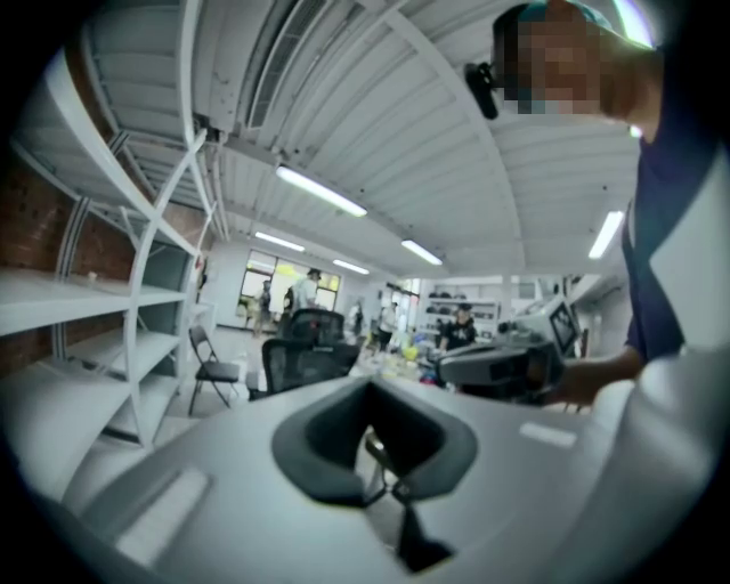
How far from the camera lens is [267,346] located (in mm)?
670

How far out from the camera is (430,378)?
3.371ft

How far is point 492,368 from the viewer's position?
13.1 cm
